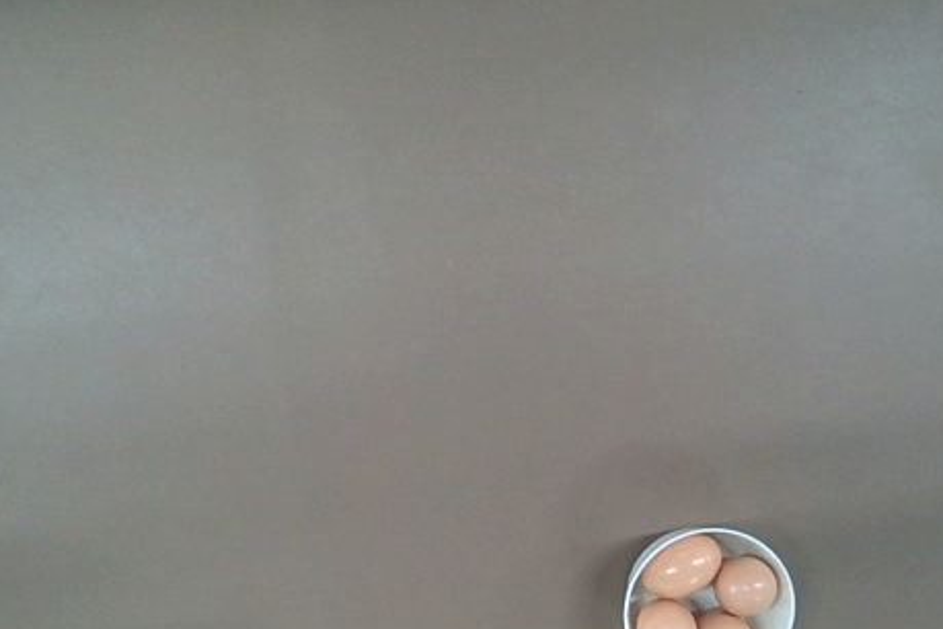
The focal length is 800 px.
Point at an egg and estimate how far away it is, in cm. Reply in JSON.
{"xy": [685, 568], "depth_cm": 54.4}
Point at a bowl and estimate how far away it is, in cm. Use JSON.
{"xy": [771, 625], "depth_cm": 55.3}
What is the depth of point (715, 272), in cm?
55.5
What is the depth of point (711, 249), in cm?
55.3
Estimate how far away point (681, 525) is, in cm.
57.8
